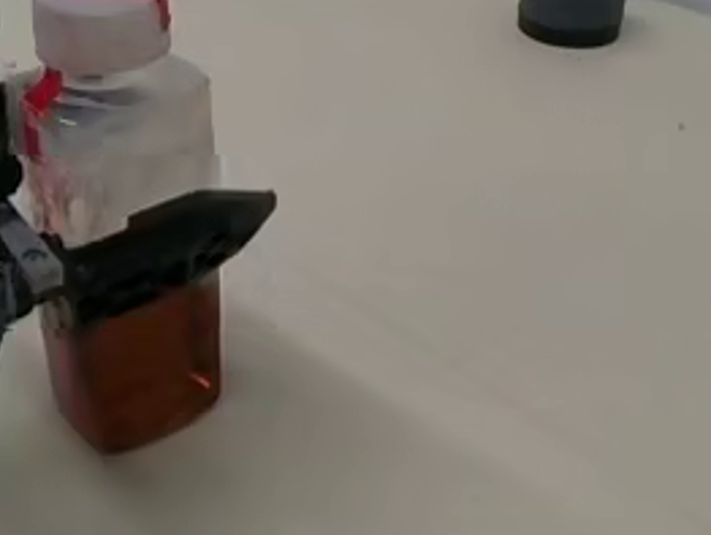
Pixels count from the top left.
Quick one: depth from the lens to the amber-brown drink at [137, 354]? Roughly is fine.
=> The photo places the amber-brown drink at [137, 354] at a depth of 333 millimetres.
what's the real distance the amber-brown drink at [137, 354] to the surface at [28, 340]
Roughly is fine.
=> Measured point to point, the amber-brown drink at [137, 354] and the surface at [28, 340] are 86 millimetres apart.
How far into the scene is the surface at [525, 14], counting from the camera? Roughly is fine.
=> Seen from the camera, the surface at [525, 14] lies at a depth of 645 millimetres.
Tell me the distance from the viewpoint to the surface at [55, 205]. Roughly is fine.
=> The distance from the camera to the surface at [55, 205] comes out to 284 millimetres.
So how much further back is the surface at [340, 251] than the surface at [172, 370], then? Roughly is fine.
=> The surface at [340, 251] sits deeper in the scene than the surface at [172, 370], by 111 millimetres.
